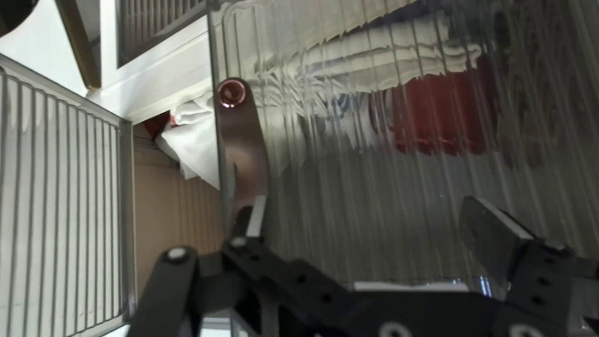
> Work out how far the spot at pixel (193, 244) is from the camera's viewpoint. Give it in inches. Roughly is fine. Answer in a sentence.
In this image, the depth of the spot at pixel (193, 244) is roughly 18 inches.
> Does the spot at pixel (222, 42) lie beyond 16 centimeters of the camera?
Yes.
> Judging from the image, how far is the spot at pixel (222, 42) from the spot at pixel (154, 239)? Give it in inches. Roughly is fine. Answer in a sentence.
The 3D distance between the spot at pixel (222, 42) and the spot at pixel (154, 239) comes to 10 inches.
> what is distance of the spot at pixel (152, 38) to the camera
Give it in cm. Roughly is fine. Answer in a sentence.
The distance from the camera to the spot at pixel (152, 38) is 34 centimeters.
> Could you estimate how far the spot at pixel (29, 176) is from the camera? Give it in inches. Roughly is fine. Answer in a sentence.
In camera coordinates, the spot at pixel (29, 176) has a depth of 10 inches.
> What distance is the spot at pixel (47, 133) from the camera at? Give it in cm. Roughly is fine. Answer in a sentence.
The distance between the lens and the spot at pixel (47, 133) is 27 centimeters.
